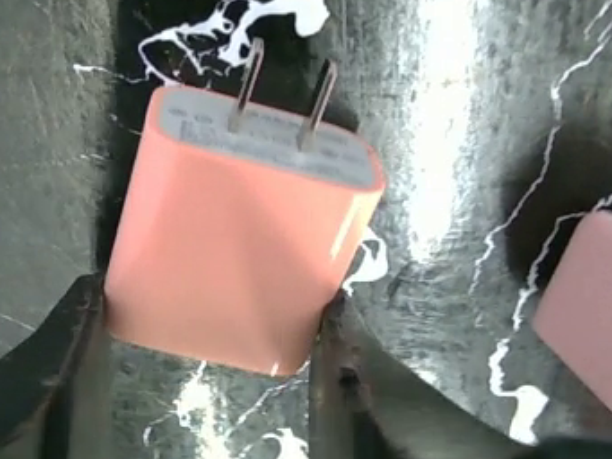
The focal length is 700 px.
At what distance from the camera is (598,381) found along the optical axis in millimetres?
129

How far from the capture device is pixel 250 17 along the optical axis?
124mm

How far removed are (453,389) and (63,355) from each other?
0.174 feet

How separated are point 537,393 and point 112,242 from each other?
10.8 centimetres

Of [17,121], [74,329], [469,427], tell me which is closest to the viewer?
[469,427]

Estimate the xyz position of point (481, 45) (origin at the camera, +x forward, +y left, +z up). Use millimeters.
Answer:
(130, -32, 33)

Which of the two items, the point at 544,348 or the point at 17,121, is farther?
the point at 544,348

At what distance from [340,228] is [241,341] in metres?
0.030

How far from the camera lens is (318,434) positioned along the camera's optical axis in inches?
5.47

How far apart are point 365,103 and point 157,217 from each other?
46mm

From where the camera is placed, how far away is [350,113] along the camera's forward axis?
0.445ft

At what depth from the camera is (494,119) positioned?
0.452 ft

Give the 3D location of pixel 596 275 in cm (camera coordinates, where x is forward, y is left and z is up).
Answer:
(13.6, -5.3, -0.8)

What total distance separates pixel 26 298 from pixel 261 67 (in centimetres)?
7.7

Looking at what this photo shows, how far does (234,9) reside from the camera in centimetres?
12.4

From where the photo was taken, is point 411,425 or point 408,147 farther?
point 408,147

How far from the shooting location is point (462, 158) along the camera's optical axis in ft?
0.465

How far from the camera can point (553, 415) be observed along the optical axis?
181 mm

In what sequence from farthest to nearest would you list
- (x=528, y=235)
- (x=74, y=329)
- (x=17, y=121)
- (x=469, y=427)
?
(x=528, y=235), (x=17, y=121), (x=74, y=329), (x=469, y=427)

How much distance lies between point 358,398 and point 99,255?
7.5 centimetres

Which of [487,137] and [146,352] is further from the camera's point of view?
[146,352]

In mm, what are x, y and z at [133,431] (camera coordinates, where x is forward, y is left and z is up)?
(179, 45, -52)

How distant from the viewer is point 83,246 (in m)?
0.148
